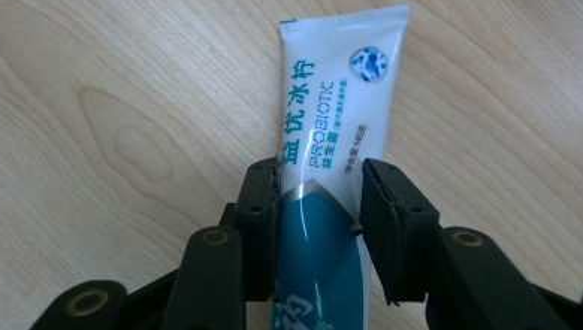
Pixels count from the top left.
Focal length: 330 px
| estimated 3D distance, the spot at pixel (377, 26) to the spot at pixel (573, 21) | 11.5cm |
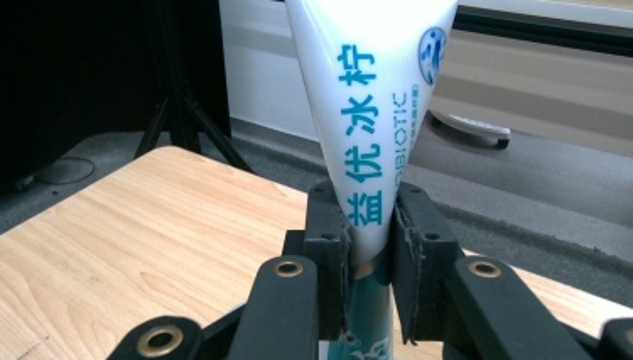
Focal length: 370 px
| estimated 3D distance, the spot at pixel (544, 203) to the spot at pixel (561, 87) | 50.7cm |
